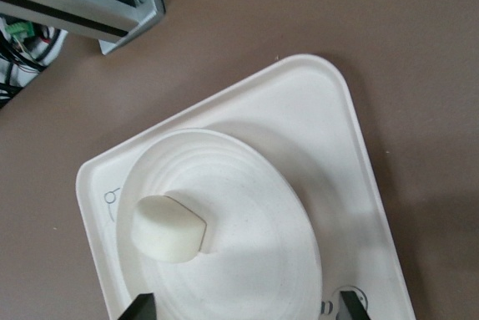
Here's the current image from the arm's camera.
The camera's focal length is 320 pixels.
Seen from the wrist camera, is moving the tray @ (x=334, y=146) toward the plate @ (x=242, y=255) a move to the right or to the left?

left

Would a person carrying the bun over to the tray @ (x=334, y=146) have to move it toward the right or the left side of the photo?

right

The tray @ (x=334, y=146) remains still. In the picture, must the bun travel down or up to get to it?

up

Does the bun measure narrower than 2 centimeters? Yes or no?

no

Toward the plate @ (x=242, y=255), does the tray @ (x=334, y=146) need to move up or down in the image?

down

